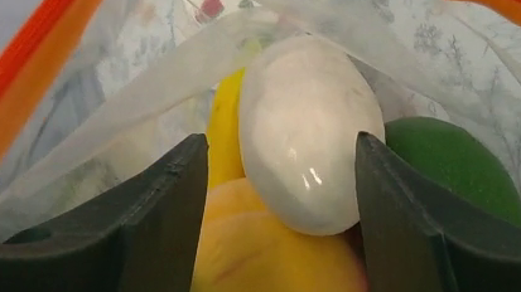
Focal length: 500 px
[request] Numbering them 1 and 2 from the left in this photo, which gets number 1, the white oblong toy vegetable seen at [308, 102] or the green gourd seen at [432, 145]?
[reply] the white oblong toy vegetable
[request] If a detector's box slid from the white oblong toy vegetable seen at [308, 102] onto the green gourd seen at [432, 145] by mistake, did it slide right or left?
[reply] right
